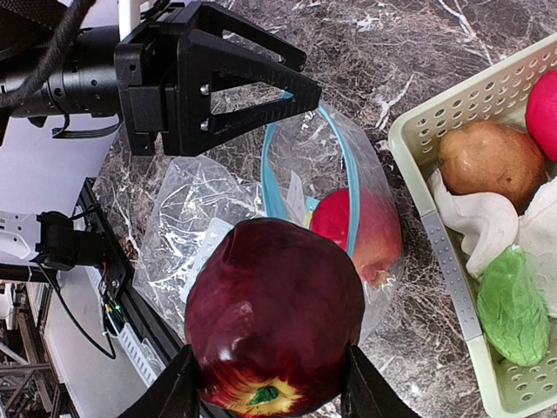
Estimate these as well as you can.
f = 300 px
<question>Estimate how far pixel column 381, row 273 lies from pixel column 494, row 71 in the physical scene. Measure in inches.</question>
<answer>6.3 inches</answer>
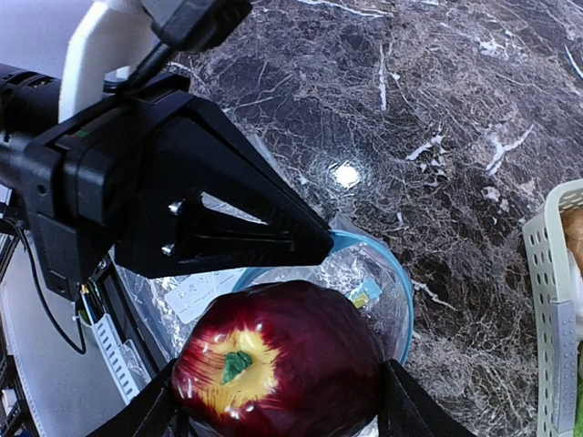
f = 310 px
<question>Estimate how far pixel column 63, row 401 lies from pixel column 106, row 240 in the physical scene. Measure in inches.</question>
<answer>20.2 inches</answer>
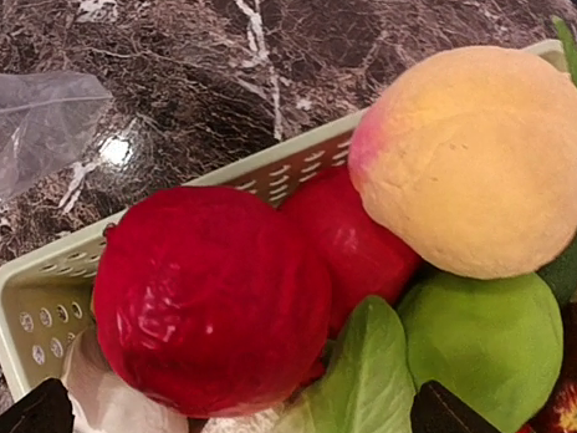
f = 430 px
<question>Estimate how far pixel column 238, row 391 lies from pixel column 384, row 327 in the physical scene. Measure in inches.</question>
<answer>2.3 inches</answer>
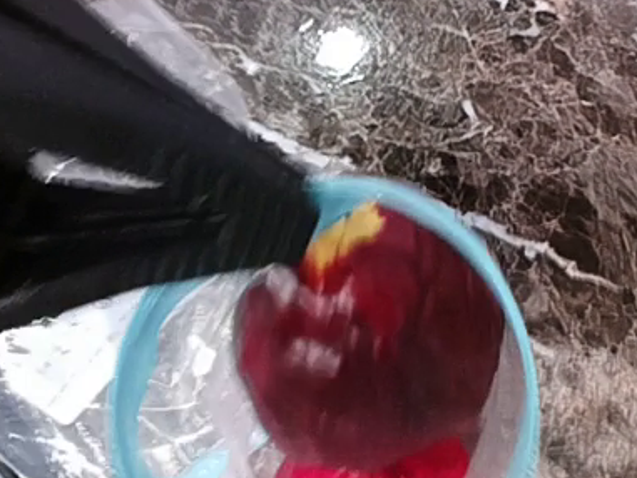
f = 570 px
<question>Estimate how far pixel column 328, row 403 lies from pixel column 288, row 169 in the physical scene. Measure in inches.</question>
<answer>2.0 inches</answer>
